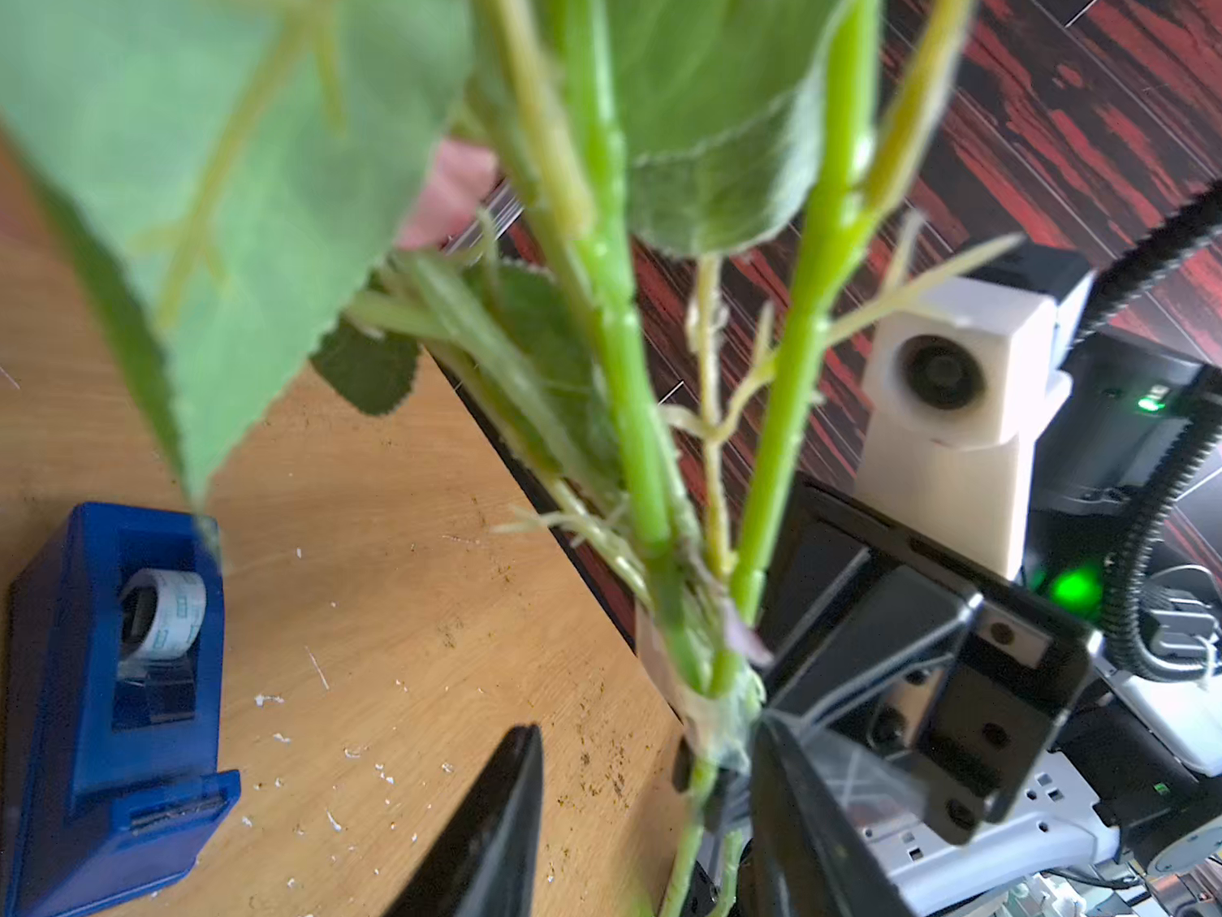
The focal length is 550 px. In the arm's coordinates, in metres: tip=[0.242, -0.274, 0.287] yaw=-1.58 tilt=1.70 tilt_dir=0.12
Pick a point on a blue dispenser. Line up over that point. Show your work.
Blue dispenser: at (118, 792)
Spot straight below the gripper: (633, 747)
Gap right in the image ≈ -0.061 m
Gap up in the image ≈ 0.091 m, after correcting for the viewing angle (in raw pixels, the point is below the landing spot)
Image right, in the arm's axes = (cos(yaw), sin(yaw)) = (cos(-1.58), sin(-1.58)) = (-0.009, -1.000)
Image up, in the arm's axes = (-sin(yaw), cos(yaw)) = (1.000, -0.009)
Move = gap right · image right + gap up · image up = -0.061 · (-0.009, -1.000) + 0.091 · (1.000, -0.009) = (0.092, 0.060) m
Target = tip + move = (0.242, -0.274) + (0.092, 0.060) = (0.334, -0.214) m
Distance to move = √(0.092² + 0.060²) = 0.110 m
Lined up before the move (within 0.02 m)? 0.110 ≥ 0.02, so no
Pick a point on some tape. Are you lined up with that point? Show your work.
Tape: at (161, 595)
Spot straight below the gripper: (633, 747)
Gap right in the image ≈ -0.104 m
Gap up in the image ≈ 0.137 m
Image right, in the arm's axes = (cos(yaw), sin(yaw)) = (cos(-1.58), sin(-1.58)) = (-0.009, -1.000)
Image up, in the arm's axes = (-sin(yaw), cos(yaw)) = (1.000, -0.009)
Move = gap right · image right + gap up · image up = -0.104 · (-0.009, -1.000) + 0.137 · (1.000, -0.009) = (0.138, 0.103) m
Target = tip + move = (0.242, -0.274) + (0.138, 0.103) = (0.380, -0.171) m
Distance to move = √(0.138² + 0.103²) = 0.172 m
Lined up (within 0.02 m)? 0.172 ≥ 0.02, so no
